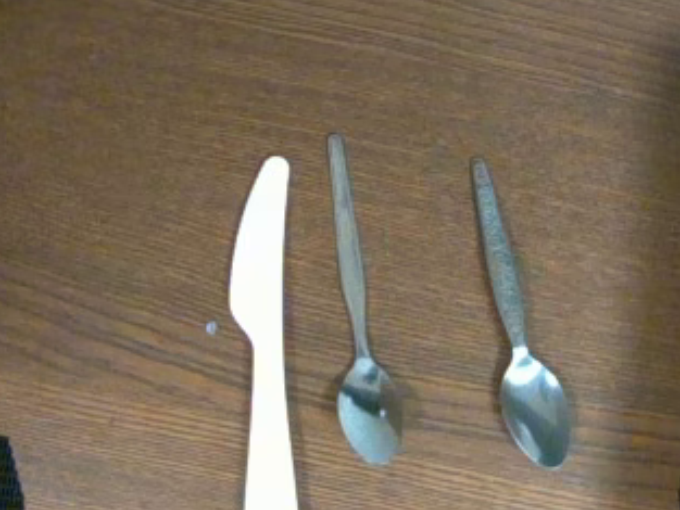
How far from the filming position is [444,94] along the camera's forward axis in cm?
32.1

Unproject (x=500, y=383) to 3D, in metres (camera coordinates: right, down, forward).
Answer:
(0.068, 0.054, 0.301)

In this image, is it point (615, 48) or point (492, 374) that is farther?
point (615, 48)

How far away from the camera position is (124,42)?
321 mm

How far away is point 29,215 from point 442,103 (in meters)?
0.190

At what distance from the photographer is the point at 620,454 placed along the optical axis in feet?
0.980

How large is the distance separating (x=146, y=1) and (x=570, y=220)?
0.718ft

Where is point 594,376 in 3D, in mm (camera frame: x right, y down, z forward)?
(109, 52, 303)

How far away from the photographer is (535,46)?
32.5 cm

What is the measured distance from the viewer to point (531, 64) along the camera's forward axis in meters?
0.323

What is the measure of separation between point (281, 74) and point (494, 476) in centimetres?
19.9

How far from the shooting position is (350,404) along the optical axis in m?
0.299

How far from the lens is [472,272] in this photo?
1.013 ft

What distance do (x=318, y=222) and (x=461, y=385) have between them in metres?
0.093

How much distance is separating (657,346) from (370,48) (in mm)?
185

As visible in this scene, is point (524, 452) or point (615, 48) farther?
point (615, 48)

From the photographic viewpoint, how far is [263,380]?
0.982 feet

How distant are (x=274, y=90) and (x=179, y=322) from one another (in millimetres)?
112

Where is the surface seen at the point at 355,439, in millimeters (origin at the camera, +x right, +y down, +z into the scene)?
(6, 76, 296)

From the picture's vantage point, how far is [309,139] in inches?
12.45

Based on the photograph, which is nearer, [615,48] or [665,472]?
[665,472]
